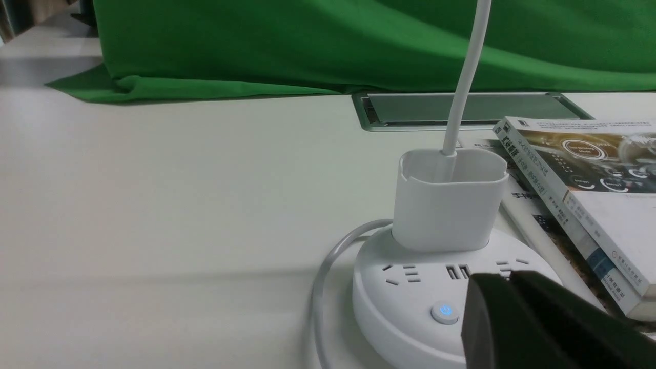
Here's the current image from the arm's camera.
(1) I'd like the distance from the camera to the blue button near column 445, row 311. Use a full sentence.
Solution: Looking through the camera, the blue button near column 445, row 311 is about 0.267 m away.
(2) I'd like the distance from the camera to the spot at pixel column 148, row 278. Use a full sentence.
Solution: Looking through the camera, the spot at pixel column 148, row 278 is about 0.333 m away.
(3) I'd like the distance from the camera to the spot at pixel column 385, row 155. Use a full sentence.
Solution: Looking through the camera, the spot at pixel column 385, row 155 is about 0.498 m away.
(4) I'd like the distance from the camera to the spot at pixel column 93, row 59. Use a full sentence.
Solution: Looking through the camera, the spot at pixel column 93, row 59 is about 0.734 m away.
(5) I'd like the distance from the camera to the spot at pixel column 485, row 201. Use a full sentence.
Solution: Looking through the camera, the spot at pixel column 485, row 201 is about 0.295 m away.
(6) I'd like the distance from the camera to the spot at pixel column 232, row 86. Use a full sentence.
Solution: Looking through the camera, the spot at pixel column 232, row 86 is about 0.625 m away.
